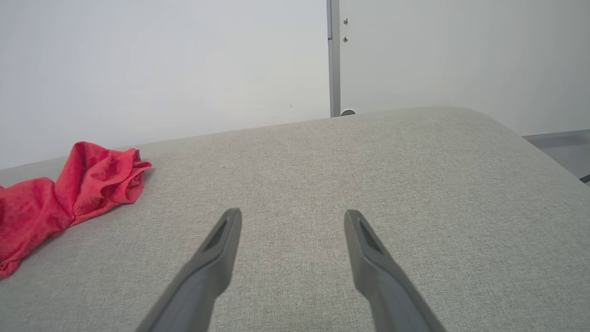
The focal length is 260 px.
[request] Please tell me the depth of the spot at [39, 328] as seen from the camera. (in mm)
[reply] 219 mm
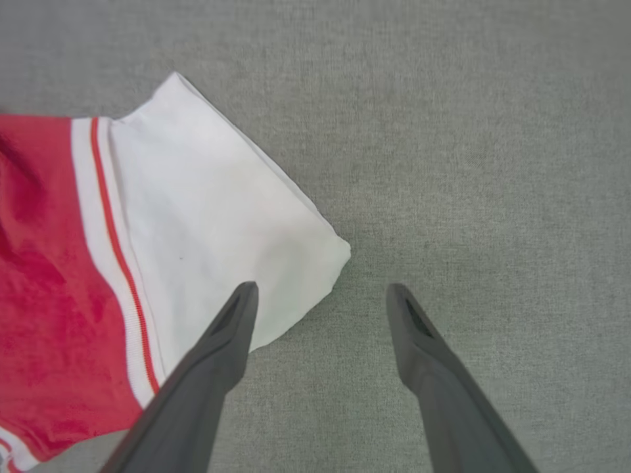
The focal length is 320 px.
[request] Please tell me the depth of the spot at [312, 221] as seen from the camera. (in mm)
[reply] 167 mm
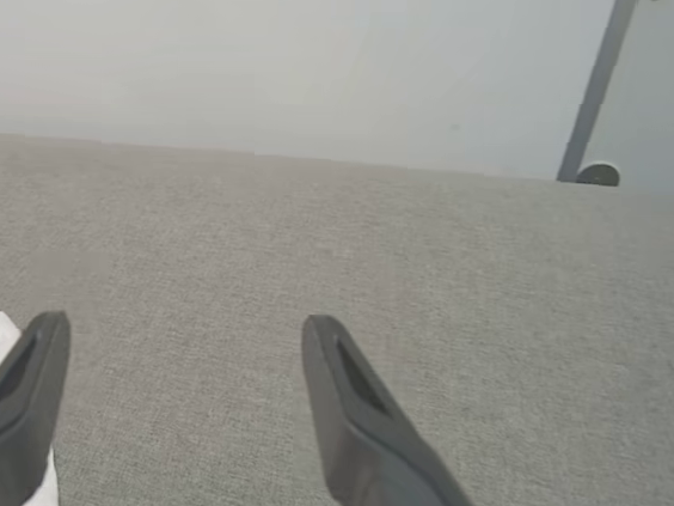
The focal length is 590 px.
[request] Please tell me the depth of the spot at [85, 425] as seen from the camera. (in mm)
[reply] 262 mm
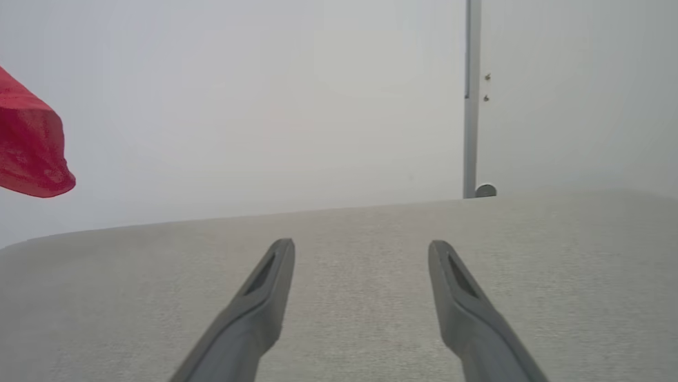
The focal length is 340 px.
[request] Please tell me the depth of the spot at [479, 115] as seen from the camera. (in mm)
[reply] 666 mm
